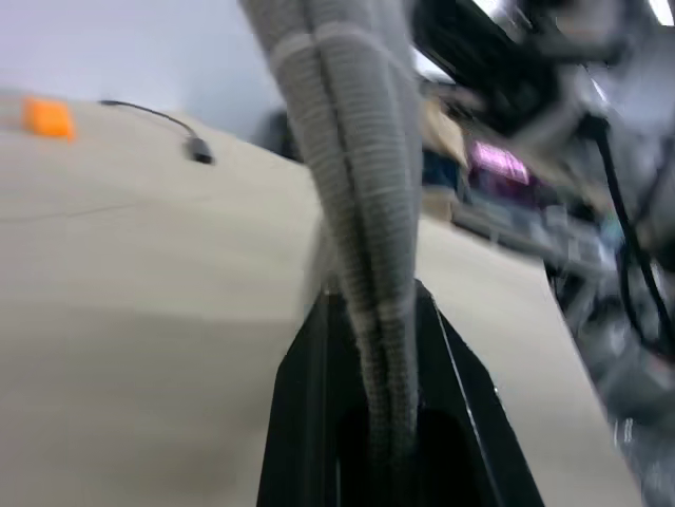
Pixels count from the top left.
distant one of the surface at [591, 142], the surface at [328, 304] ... the surface at [591, 142]
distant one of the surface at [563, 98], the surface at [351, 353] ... the surface at [563, 98]
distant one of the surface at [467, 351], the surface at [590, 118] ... the surface at [590, 118]
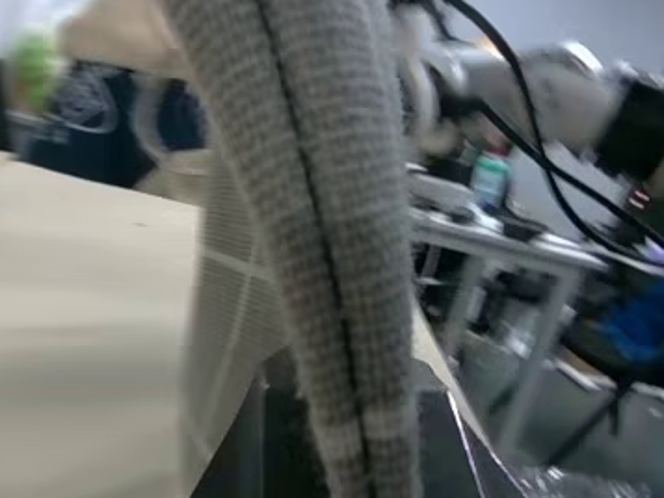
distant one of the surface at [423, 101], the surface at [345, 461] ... the surface at [423, 101]
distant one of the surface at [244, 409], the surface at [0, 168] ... the surface at [0, 168]
